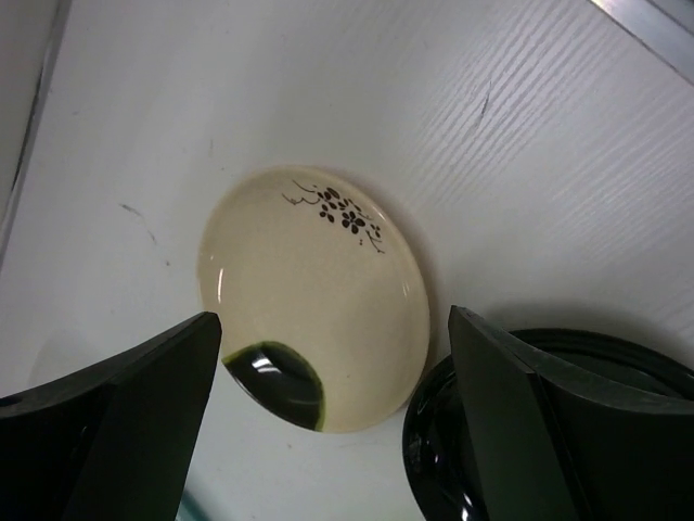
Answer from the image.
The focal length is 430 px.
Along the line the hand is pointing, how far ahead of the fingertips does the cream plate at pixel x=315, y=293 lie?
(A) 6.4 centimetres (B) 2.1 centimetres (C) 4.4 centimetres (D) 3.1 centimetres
(A) 6.4 centimetres

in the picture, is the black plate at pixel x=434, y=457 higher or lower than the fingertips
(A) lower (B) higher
(A) lower

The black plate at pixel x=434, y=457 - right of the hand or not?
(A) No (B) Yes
(B) Yes

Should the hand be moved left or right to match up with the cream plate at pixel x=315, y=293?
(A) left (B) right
(A) left

